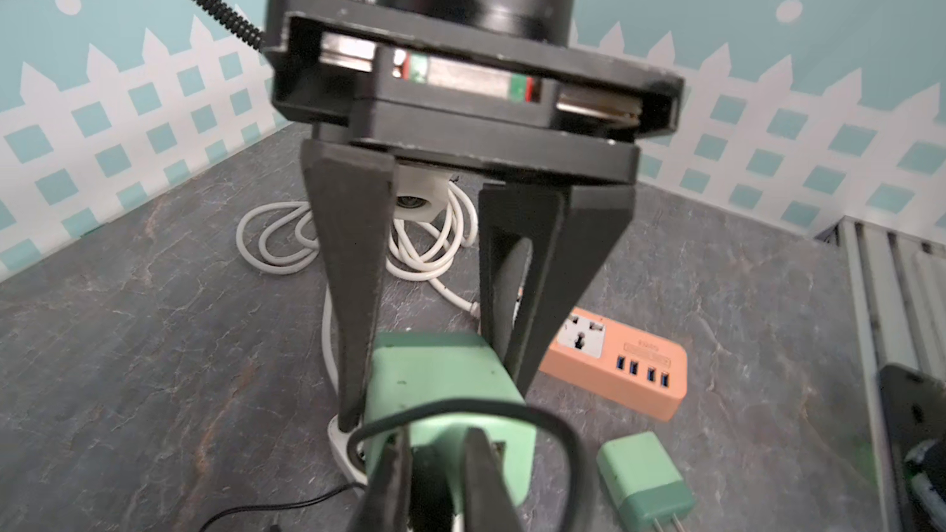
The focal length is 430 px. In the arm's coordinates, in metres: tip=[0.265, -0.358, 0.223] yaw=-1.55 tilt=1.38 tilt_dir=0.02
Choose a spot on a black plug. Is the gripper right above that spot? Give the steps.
Black plug: at (432, 487)
Spot straight below the gripper: (430, 464)
Error right in the picture ≈ 0.000 m
Error up in the picture ≈ -0.007 m
Picture right, in the arm's axes = (cos(yaw), sin(yaw)) = (cos(-1.55), sin(-1.55)) = (0.021, -1.000)
Picture up, in the arm's axes = (-sin(yaw), cos(yaw)) = (1.000, 0.021)
Move = error right × picture right + error up × picture up = 0.000 × (0.021, -1.000) + (-0.007) × (1.000, 0.021) = (-0.007, 0.000) m
Goal = tip + move = (0.265, -0.358) + (-0.007, 0.000) = (0.258, -0.358) m
Length of the move = √((-0.007)² + 0.000²) = 0.007 m
Lined up (within 0.02 m)? 0.007 < 0.02, so yes
